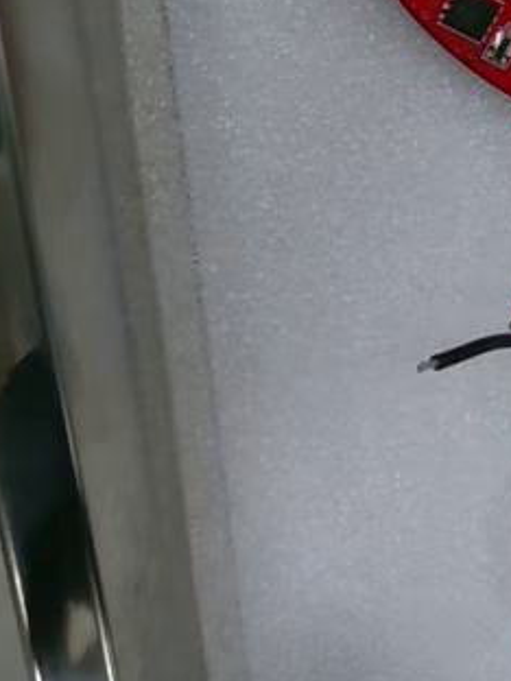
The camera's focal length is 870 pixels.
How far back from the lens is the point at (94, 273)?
10.8 centimetres
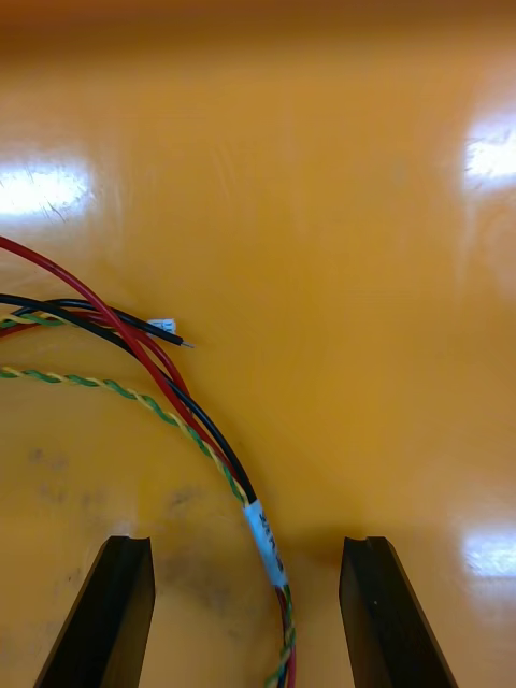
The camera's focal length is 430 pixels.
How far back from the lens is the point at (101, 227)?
9.3 centimetres
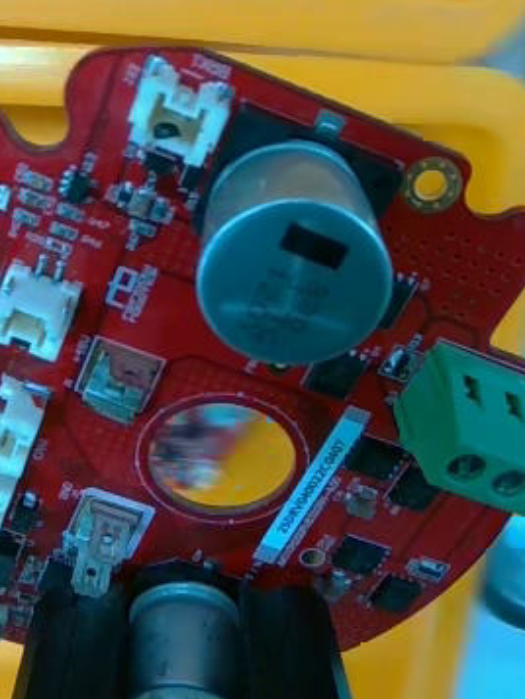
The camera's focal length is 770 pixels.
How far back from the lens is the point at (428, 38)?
18.2 centimetres
